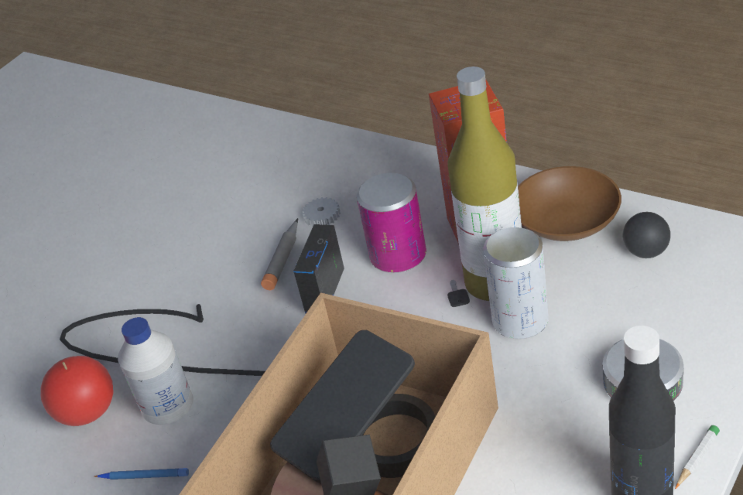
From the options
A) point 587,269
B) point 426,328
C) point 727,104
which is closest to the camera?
point 426,328

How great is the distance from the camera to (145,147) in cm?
173.9

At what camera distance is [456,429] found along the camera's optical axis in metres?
1.13

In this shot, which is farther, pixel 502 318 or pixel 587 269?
pixel 587 269

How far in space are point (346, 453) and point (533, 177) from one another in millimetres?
557

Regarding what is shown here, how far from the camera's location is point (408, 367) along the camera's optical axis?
1.14 metres

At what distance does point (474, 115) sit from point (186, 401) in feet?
1.52

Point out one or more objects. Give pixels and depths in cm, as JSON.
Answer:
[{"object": "can", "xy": [516, 282], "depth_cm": 125.0}, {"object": "pencil", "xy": [698, 453], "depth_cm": 114.5}]

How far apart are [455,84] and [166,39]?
1038 mm

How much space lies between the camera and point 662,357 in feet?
3.98

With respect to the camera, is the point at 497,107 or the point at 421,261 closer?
the point at 497,107

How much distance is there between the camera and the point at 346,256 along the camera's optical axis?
1.47 meters

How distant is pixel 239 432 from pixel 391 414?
0.638 feet

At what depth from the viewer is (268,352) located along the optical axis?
1.36m

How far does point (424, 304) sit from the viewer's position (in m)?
1.38

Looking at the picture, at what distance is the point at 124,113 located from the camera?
1.82 metres

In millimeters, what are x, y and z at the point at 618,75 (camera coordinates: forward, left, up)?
(3105, -677, 473)

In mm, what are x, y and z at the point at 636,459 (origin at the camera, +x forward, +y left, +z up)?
(1042, -244, -195)
